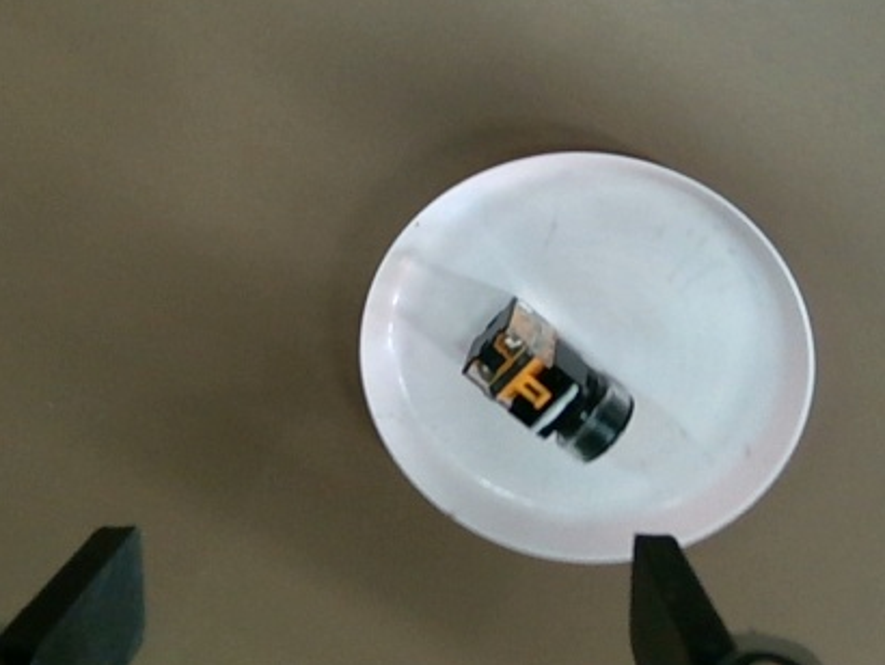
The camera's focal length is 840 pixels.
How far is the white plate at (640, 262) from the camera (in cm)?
34.5
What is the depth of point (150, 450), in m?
0.420
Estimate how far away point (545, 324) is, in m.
0.354
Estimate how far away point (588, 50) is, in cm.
32.4
